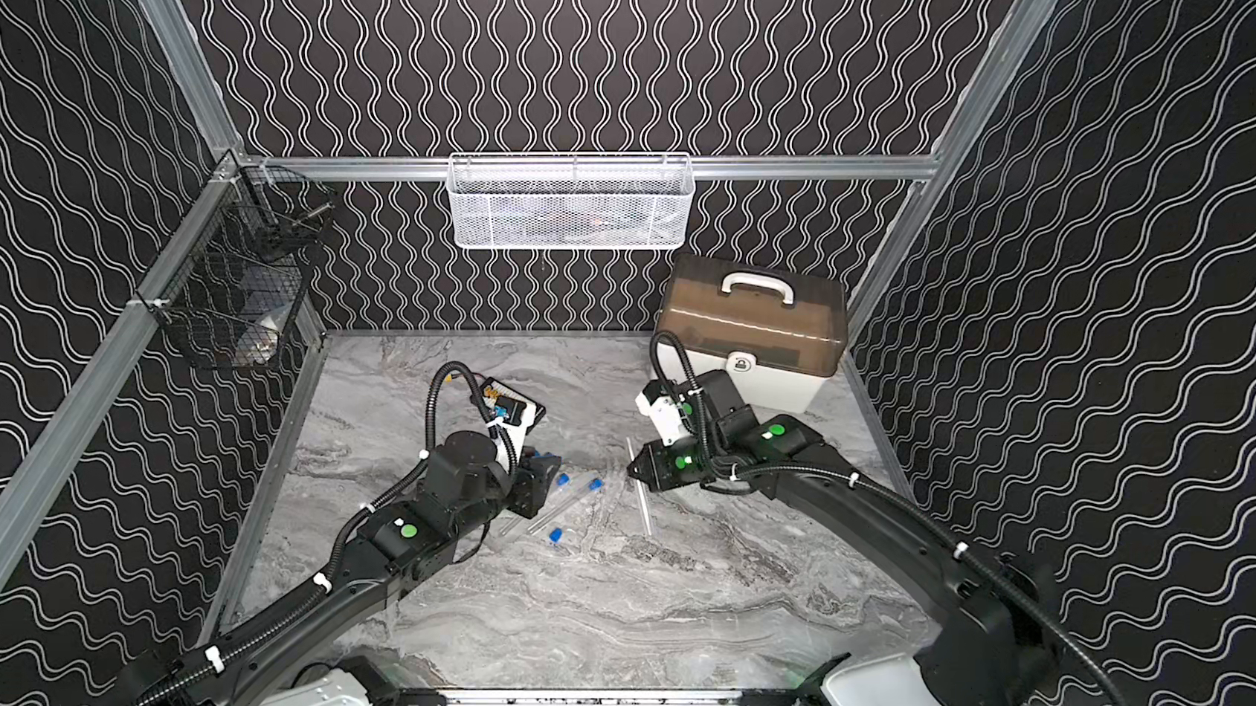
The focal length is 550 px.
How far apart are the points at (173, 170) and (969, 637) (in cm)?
108.6
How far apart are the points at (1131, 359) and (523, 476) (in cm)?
70.5
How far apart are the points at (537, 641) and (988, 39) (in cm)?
111.6
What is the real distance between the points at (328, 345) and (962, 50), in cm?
125.3
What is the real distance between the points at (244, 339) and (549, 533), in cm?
56.9
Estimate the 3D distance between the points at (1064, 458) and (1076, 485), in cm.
3.5
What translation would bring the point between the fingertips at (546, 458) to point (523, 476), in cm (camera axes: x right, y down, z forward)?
-2.8, 1.0, -10.4
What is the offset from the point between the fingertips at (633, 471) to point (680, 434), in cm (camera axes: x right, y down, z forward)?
4.9, -6.2, -8.7
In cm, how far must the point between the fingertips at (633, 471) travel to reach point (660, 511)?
18.7
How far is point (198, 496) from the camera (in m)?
0.87
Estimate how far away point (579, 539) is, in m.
0.93
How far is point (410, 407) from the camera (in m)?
1.11
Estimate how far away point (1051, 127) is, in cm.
75.3
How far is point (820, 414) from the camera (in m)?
1.10
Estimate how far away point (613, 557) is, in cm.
91.2
